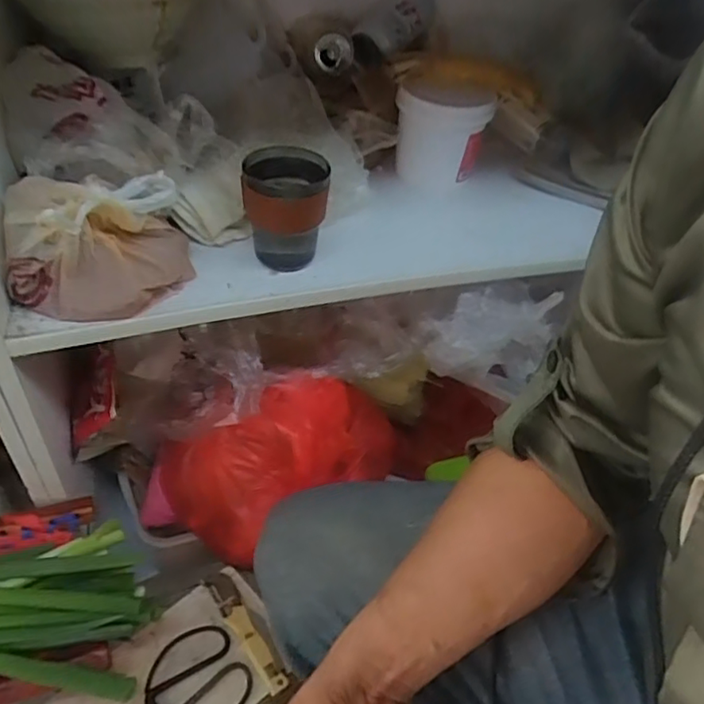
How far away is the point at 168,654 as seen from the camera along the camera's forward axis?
2.221 feet

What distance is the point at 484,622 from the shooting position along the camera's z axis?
0.407 metres

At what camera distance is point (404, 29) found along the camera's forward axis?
2.593 ft

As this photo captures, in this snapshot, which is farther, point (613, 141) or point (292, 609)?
point (613, 141)

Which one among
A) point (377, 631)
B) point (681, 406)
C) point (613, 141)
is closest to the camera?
point (681, 406)

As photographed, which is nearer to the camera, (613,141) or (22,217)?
(22,217)

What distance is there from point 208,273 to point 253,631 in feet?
1.333

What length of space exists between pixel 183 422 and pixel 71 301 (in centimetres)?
20.3

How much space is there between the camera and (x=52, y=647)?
58.7 centimetres

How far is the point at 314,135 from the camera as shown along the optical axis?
687 mm

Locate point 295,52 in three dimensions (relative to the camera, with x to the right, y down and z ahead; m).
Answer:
(-0.074, -0.390, 0.793)

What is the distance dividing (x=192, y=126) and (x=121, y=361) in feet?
1.019

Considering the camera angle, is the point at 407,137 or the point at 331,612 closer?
the point at 331,612

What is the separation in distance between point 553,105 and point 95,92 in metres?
0.579

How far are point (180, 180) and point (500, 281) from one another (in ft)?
1.239

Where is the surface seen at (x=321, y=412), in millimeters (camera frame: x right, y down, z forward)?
(-40, 79, 789)

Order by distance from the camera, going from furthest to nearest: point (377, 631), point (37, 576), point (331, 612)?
point (37, 576), point (331, 612), point (377, 631)

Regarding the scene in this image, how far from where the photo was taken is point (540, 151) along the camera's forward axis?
831mm

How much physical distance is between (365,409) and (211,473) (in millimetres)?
226

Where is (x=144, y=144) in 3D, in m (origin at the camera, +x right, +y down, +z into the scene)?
(-0.202, -0.202, 0.592)

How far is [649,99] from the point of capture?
2.880 feet

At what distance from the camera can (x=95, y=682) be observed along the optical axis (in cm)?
57.4

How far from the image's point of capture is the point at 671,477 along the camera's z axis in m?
0.241
